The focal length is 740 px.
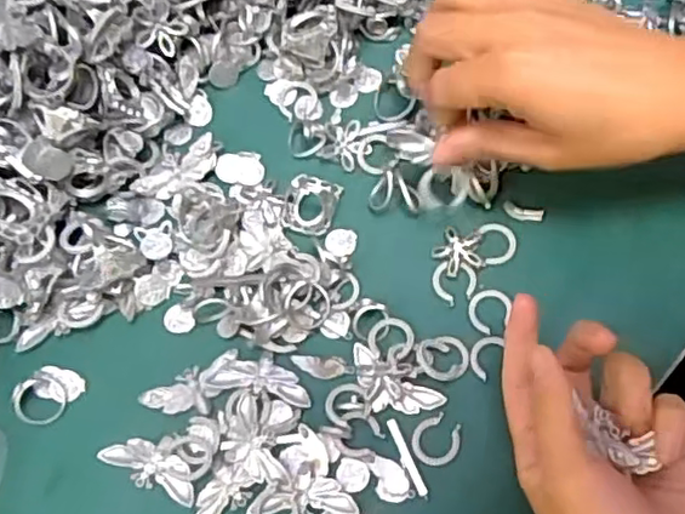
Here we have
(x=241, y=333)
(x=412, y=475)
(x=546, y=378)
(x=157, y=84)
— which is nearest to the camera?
(x=546, y=378)

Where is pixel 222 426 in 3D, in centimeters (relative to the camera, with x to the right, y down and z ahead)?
(-5.5, 7.8, 34.3)

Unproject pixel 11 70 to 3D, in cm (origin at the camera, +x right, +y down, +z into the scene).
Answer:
(-14.6, -8.2, 35.5)

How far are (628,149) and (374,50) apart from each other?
0.17 metres

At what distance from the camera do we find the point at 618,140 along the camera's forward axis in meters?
0.29

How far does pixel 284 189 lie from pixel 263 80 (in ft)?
0.23

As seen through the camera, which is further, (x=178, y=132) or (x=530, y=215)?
(x=178, y=132)

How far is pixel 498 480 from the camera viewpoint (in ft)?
1.06

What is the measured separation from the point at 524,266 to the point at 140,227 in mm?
193

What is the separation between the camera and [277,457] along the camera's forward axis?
0.33m

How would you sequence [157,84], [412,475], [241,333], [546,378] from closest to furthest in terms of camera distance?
[546,378]
[412,475]
[241,333]
[157,84]

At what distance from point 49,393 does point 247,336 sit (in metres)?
0.10

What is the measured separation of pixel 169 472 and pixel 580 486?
18.3 cm

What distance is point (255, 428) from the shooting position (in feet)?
1.11

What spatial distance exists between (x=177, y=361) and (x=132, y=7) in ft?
0.59

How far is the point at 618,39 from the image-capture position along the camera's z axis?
0.954ft

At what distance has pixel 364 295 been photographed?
1.186 feet

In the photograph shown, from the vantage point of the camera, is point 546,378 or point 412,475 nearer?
point 546,378

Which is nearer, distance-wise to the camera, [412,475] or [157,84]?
[412,475]

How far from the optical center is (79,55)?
14.65 inches

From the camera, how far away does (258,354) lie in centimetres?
35.3

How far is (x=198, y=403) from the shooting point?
1.144 ft

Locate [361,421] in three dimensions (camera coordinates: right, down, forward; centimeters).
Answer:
(0.9, 7.5, 33.7)
